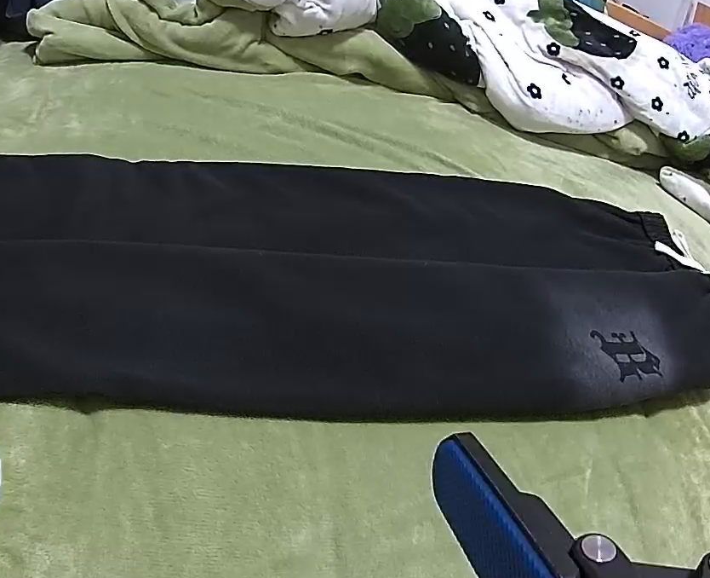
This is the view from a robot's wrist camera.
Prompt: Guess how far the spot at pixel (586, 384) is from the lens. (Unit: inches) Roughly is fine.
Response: The spot at pixel (586, 384) sits about 15 inches away.

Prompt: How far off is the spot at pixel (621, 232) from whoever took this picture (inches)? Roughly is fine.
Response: Its depth is about 24 inches.

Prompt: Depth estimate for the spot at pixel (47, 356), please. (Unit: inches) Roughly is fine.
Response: Roughly 11 inches.

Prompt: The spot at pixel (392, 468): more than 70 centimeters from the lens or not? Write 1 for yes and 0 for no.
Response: 0

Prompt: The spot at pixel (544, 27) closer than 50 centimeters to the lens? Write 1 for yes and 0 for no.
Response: 0

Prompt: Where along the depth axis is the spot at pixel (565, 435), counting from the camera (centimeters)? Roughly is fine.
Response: Around 36 centimeters.

